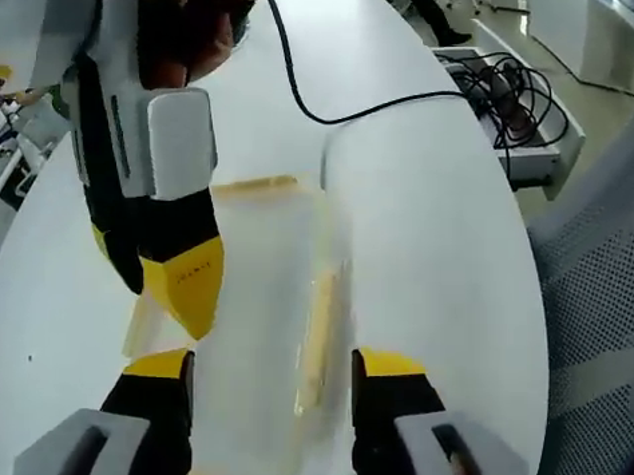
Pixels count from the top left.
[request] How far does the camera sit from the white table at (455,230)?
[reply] 0.199 m, roughly.
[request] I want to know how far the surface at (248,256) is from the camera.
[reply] Somewhere near 0.236 m.
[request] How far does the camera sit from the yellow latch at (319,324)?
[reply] I'd estimate 0.193 m.
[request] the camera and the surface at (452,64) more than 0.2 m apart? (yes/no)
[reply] yes
